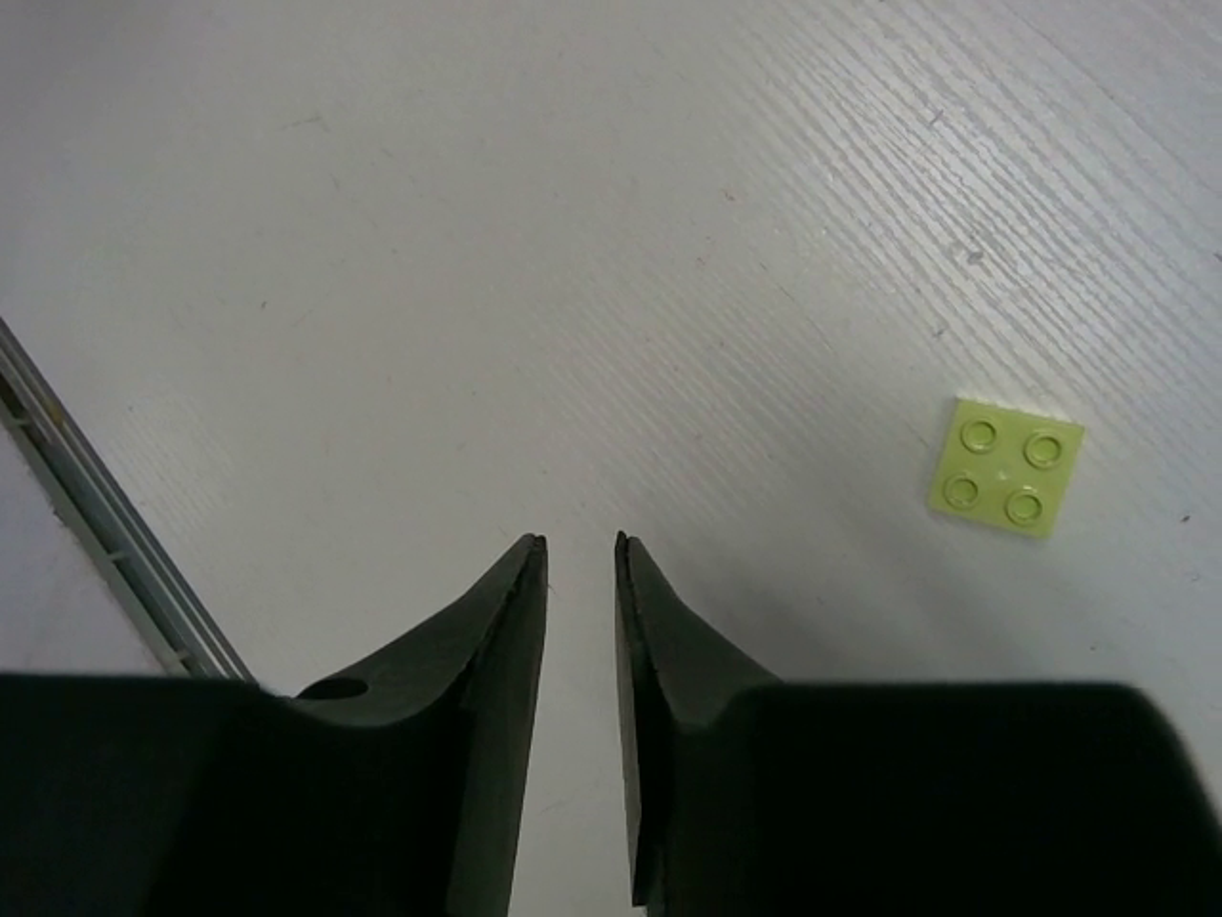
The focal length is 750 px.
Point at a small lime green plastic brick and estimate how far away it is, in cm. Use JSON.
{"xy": [1003, 476], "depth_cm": 20.0}
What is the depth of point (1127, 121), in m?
0.19
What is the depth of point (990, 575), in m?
0.22
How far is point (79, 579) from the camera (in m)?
0.39
